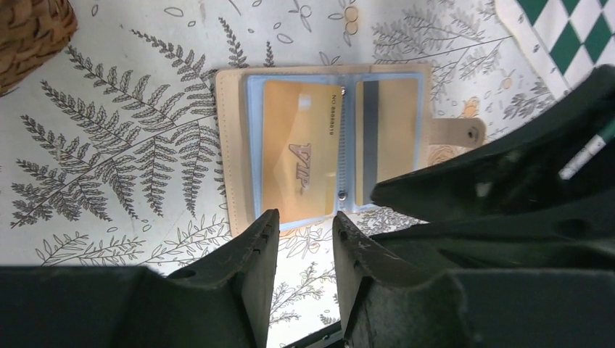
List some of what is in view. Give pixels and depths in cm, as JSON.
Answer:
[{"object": "flat tan card holder", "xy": [226, 145], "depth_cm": 18.3}, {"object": "gold VIP-printed plastic card", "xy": [301, 155], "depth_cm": 19.3}]

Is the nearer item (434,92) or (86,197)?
(86,197)

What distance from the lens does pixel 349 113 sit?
0.665 ft

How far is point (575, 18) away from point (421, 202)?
0.27m

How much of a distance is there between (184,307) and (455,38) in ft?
0.86

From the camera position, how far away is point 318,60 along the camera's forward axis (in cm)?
19.3

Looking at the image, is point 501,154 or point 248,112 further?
point 248,112

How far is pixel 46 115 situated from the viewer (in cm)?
14.4

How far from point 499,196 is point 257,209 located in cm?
13.4

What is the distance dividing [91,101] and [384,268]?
15.5 centimetres

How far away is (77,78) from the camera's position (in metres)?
0.14

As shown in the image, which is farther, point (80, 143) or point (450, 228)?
point (80, 143)

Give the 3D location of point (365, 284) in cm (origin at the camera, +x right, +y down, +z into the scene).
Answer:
(1.1, 2.2, 6.3)

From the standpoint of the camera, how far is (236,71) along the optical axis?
17.5cm

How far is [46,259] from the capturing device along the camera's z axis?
0.16 meters

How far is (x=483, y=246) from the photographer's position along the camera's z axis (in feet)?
0.40

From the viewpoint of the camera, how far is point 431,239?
129 millimetres

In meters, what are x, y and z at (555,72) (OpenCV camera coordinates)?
(0.237, -0.101, 0.297)
